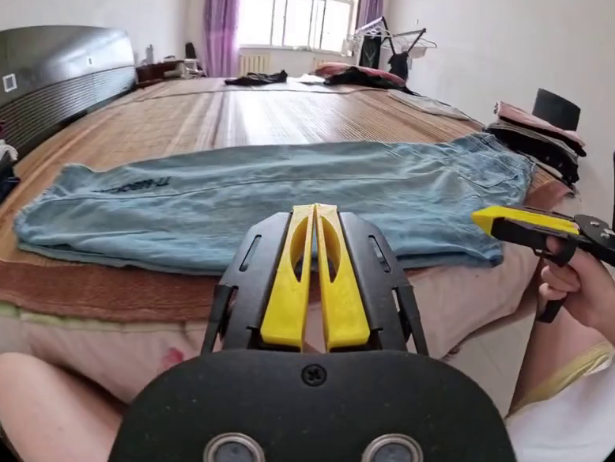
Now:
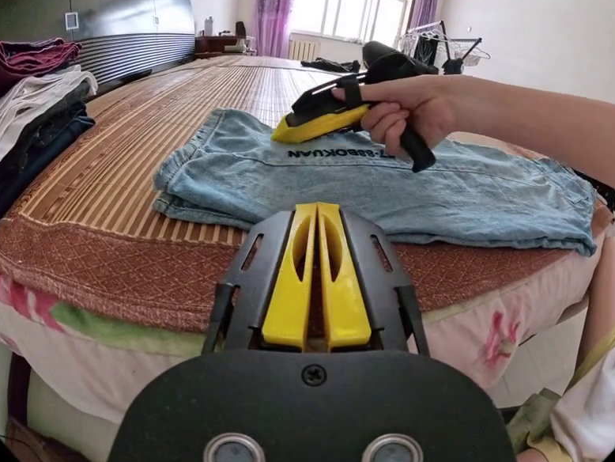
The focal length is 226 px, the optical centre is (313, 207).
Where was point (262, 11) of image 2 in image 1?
[209, 30]
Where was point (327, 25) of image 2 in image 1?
[275, 36]
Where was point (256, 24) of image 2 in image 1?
[204, 44]
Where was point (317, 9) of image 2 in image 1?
[264, 22]
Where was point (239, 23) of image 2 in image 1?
[188, 44]
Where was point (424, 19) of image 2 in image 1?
[370, 18]
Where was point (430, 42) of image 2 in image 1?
[374, 40]
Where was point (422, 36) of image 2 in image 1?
[366, 35]
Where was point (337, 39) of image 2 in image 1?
[287, 48]
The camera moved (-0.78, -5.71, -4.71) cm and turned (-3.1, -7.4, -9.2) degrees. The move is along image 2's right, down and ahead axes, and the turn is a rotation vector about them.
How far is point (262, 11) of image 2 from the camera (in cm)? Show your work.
Same point in image 1: (209, 30)
Lens distortion: too large to triangulate
Estimated depth ≈ 373.5 cm
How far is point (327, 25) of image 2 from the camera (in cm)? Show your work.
Same point in image 1: (275, 36)
Lens distortion: too large to triangulate
Estimated depth ≈ 430.4 cm
